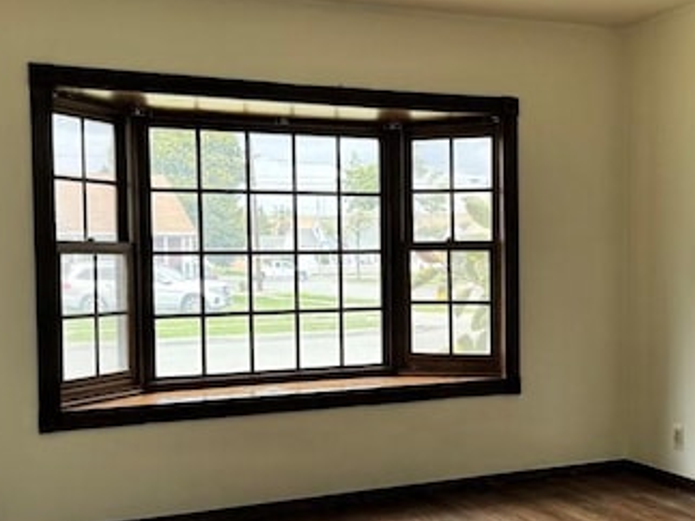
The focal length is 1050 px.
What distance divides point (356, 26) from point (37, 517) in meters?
2.80

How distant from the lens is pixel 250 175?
564 cm

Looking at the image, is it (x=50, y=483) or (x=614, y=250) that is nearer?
(x=50, y=483)

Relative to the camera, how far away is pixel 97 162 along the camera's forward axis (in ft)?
17.3

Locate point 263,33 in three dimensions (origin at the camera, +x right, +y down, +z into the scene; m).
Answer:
(-0.40, -1.11, 5.27)

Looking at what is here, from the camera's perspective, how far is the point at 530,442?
19.0ft

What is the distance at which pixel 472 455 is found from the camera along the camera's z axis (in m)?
5.67

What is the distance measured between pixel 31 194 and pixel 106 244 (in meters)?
0.45

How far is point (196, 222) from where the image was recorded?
18.1 ft

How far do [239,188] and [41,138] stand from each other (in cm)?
108

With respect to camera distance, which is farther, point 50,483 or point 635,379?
point 635,379

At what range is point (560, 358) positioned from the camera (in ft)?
19.2

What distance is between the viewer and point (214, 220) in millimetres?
5560

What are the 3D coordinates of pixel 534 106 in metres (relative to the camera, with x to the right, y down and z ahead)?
(1.04, -0.85, 5.76)

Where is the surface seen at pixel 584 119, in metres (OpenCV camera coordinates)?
(1.34, -0.80, 5.86)

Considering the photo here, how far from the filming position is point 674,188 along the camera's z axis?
5530 mm

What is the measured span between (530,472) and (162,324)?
7.06 ft

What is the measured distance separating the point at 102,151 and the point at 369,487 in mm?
2143

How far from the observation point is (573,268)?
585 cm

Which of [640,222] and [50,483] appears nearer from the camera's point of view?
[50,483]

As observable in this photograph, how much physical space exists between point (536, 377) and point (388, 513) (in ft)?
3.97
